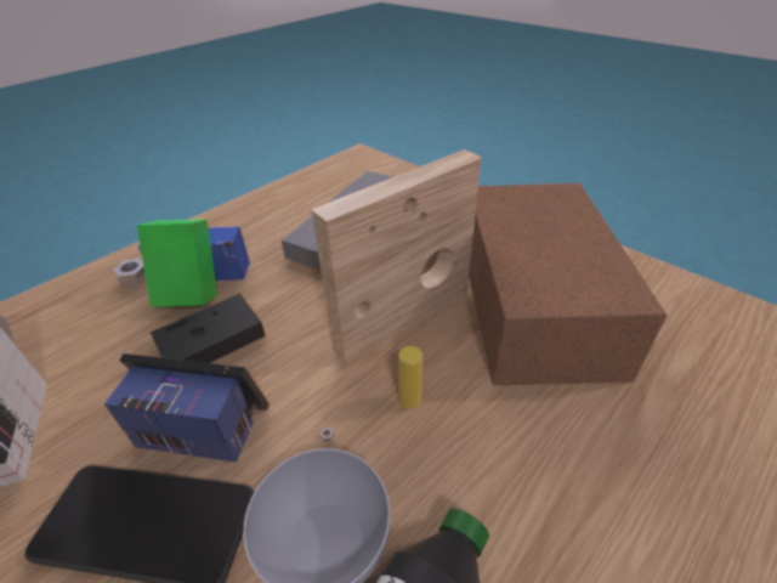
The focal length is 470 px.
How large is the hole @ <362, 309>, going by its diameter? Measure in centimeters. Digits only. 1.8
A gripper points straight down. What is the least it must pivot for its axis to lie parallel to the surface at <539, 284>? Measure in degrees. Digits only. 90
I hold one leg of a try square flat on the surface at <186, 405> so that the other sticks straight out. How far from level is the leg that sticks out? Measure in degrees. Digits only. 90
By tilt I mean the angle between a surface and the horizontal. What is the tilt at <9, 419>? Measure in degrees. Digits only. 90
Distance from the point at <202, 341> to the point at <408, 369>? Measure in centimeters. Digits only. 21.2
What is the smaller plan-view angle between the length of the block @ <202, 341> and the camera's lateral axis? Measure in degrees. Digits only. 36
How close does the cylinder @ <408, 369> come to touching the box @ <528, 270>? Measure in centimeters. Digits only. 6.8
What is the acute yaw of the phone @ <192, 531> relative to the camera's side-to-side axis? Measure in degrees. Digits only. 8
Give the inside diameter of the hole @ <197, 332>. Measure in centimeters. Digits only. 1.5
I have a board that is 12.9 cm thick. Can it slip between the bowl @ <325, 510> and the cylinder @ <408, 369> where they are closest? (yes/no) no
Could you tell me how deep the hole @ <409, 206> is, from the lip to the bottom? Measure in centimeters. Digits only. 0.9
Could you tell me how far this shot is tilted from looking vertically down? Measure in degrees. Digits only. 49
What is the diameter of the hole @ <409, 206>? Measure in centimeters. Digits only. 1.6
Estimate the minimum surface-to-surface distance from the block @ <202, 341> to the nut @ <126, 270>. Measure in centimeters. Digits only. 11.4
